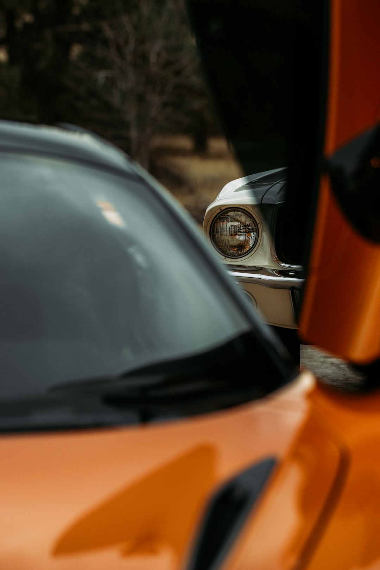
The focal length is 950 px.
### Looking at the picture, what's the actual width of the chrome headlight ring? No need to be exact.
0.2 metres

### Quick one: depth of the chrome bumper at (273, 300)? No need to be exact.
3.4 metres

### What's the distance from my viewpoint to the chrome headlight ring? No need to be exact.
3.5 metres

